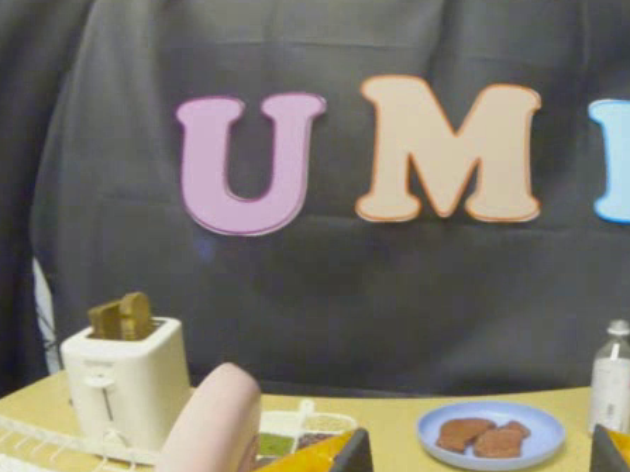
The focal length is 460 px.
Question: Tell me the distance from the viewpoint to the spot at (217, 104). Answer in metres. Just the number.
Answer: 0.947

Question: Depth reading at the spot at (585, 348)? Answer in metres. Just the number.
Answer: 0.838

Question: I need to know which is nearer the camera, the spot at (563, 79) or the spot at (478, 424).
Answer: spot at (478, 424)

